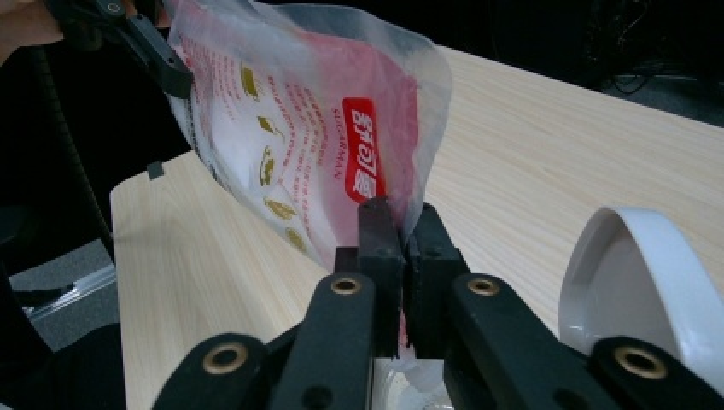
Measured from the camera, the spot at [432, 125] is 0.088 m away.
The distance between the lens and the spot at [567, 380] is 0.050 m.
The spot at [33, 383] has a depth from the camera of 0.375 m.
